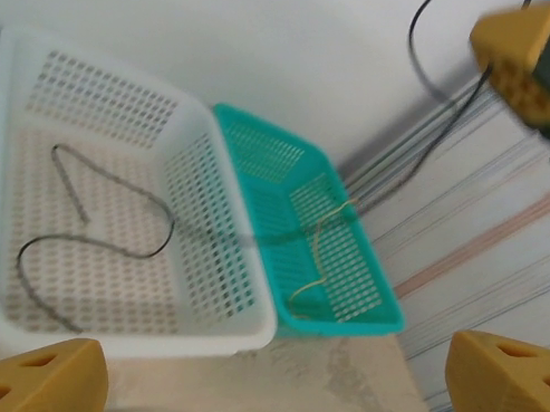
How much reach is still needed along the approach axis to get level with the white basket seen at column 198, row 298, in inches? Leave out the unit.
12.5
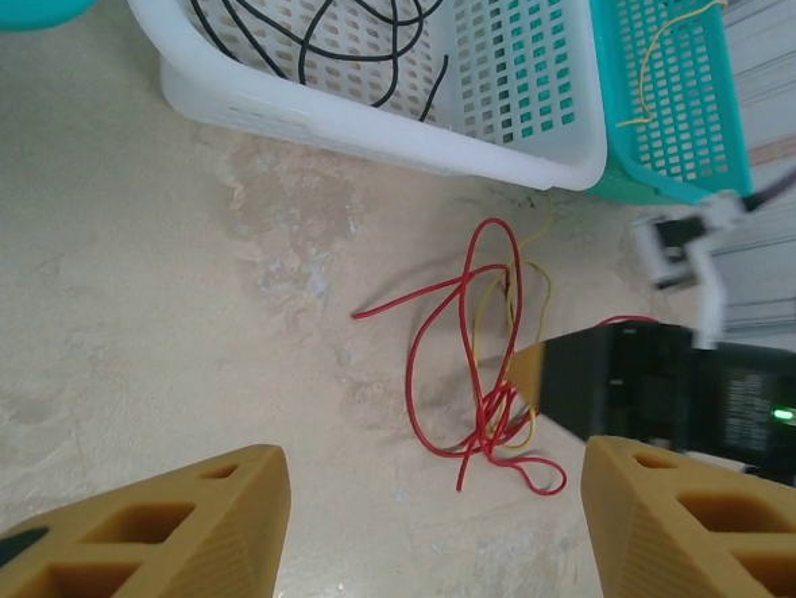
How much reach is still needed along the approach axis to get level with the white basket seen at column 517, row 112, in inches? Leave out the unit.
11.5
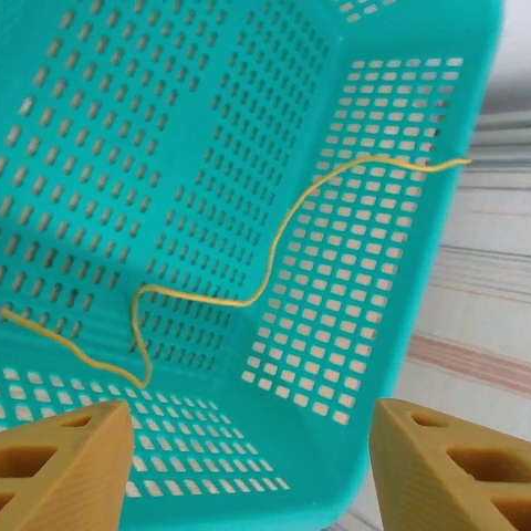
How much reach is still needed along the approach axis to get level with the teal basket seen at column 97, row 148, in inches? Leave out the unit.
6.1
